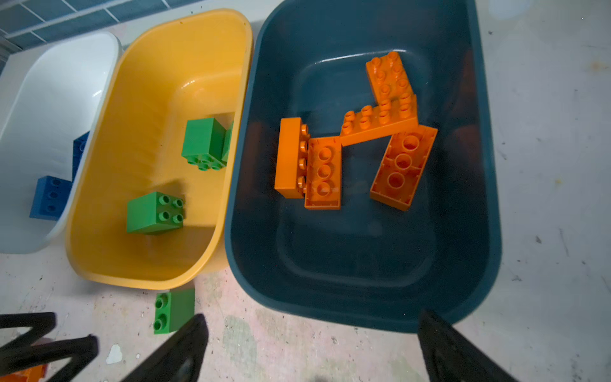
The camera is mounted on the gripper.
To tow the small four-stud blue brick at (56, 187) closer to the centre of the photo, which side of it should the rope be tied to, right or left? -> right
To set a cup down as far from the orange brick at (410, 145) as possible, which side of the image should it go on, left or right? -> left
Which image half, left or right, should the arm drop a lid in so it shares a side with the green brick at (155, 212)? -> left
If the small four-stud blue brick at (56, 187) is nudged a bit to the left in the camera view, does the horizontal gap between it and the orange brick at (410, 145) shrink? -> no
